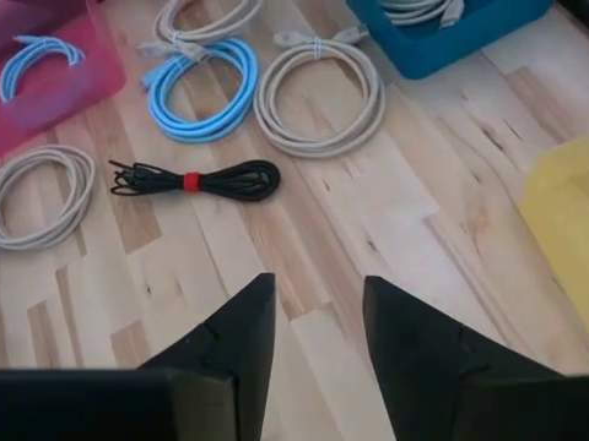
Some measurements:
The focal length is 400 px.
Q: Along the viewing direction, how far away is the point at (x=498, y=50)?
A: 16.7 inches
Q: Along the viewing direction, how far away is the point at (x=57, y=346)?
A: 16.3 inches
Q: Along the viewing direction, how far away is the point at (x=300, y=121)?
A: 17.6 inches
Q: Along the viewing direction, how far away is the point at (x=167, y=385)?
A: 1.3 inches
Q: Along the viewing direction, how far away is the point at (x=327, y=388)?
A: 13.7 inches
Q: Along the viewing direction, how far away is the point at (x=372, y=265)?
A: 14.8 inches
